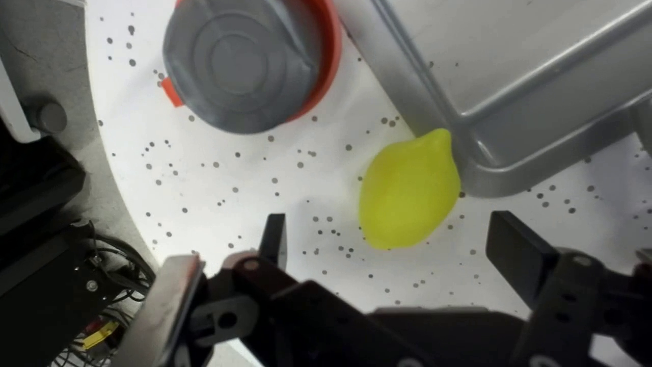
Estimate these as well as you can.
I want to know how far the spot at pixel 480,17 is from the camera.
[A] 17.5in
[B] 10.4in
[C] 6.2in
[C] 6.2in

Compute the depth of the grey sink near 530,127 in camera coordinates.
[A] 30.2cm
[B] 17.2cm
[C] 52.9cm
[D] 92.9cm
[B] 17.2cm

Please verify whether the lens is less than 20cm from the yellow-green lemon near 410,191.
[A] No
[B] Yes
[B] Yes

